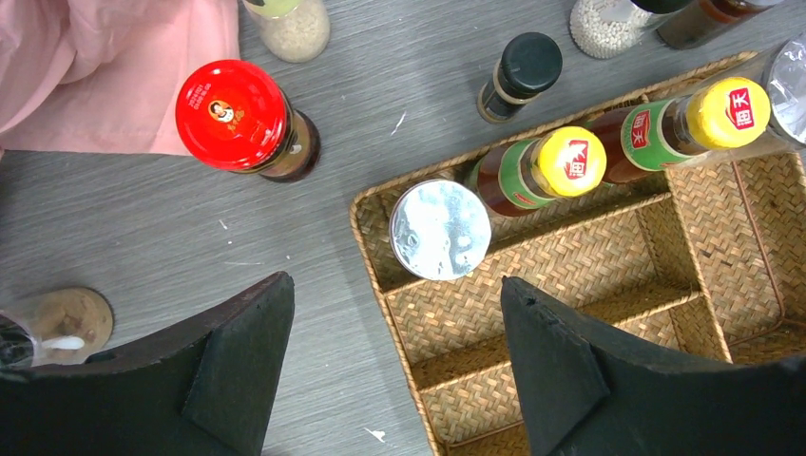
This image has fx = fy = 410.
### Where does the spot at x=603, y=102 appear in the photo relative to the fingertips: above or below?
above

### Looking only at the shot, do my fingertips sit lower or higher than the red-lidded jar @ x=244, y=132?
lower

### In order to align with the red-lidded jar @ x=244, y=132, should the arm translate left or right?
left

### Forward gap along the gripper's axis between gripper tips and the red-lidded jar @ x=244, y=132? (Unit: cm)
approximately 11.8 centimeters

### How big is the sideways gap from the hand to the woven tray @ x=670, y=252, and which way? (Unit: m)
0.236 meters to the right

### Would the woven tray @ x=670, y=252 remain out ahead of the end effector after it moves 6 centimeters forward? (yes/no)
yes

